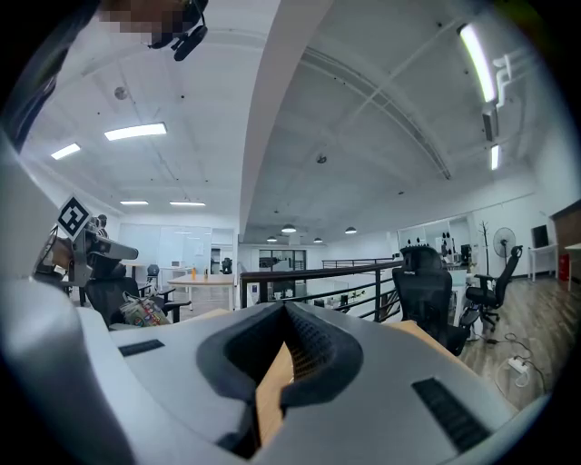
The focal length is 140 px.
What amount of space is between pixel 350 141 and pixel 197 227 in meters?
5.607

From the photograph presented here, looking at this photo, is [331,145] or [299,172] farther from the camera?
[299,172]

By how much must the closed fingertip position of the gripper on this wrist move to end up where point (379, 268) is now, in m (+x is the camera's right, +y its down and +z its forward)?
(1.117, 0.370, 1.351)

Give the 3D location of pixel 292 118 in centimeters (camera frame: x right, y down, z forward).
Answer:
(7.6, -213.5, 209.5)

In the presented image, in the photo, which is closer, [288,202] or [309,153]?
[309,153]

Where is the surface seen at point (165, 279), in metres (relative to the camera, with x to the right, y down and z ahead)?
(-4.292, 1.596, 3.686)

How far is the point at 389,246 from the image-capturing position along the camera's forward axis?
499.4cm

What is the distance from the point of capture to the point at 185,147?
2.451 metres

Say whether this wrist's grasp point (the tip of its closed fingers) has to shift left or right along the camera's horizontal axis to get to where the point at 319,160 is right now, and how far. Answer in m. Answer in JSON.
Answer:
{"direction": "right", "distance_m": 0.576}

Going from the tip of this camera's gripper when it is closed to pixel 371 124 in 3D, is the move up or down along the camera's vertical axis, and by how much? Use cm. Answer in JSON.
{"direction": "up", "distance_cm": 222.1}

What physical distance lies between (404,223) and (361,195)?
6.616 feet

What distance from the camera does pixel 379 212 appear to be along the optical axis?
5.090 meters

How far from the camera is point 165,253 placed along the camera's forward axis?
3923 millimetres

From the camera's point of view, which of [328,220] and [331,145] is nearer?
[331,145]

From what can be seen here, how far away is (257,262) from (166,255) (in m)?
4.273

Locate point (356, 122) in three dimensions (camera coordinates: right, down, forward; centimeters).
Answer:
(130.7, -215.6, 205.0)

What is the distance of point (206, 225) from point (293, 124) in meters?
4.540

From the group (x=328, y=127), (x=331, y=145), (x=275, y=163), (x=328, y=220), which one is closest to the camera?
(x=328, y=127)

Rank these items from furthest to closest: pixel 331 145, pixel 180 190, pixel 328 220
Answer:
pixel 328 220 → pixel 180 190 → pixel 331 145

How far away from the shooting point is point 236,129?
7.459 ft

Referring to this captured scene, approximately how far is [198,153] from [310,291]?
771.1 centimetres

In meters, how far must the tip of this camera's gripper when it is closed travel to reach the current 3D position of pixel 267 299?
1.008

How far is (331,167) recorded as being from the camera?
349.8 cm

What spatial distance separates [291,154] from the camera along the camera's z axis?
120.44 inches

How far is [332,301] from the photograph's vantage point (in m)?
8.591

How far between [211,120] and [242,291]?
2.997m

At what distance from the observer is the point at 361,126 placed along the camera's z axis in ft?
6.994
